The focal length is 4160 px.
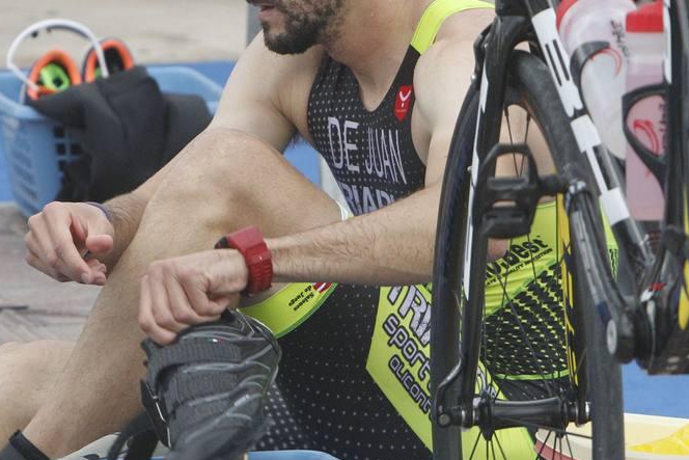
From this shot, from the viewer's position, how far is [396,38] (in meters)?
5.40

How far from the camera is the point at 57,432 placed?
5519 mm

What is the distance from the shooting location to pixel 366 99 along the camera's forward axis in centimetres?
550

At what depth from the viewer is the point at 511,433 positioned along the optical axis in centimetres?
517

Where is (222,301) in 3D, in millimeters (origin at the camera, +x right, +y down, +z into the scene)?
(-137, 81, 4684)

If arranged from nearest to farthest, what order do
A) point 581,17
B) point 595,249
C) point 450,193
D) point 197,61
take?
1. point 595,249
2. point 450,193
3. point 581,17
4. point 197,61

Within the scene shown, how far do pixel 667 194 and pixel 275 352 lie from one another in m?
1.26

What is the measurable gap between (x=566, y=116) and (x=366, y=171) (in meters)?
1.55

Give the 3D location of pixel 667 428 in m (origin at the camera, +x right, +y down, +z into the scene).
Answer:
(0.39, 0.24, 4.97)

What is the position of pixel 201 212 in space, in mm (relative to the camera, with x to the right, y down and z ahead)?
(-179, -22, 5213)

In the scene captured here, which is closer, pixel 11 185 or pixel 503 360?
pixel 503 360

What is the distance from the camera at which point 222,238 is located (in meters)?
4.79

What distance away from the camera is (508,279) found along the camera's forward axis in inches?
202

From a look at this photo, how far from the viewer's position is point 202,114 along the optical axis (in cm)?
837

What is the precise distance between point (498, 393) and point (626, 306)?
1343 millimetres

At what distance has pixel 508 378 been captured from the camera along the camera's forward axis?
5.09 metres

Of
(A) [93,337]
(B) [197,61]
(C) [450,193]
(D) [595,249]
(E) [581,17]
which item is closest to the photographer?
(D) [595,249]

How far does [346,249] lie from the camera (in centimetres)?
475

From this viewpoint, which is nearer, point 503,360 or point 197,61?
point 503,360

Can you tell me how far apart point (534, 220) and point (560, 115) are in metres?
1.17

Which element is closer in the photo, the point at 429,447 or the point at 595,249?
the point at 595,249

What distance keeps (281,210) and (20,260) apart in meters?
3.20

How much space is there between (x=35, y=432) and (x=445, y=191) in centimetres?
117
